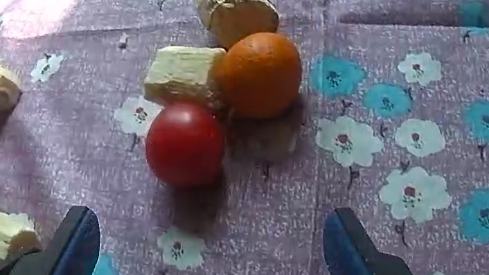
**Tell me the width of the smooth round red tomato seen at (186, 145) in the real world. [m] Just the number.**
0.032

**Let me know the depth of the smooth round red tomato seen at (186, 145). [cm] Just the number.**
16.0

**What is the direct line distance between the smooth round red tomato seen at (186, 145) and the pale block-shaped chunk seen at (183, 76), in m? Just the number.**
0.031

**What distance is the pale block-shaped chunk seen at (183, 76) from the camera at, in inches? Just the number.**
6.9

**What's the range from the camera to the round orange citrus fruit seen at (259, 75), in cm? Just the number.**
16.6

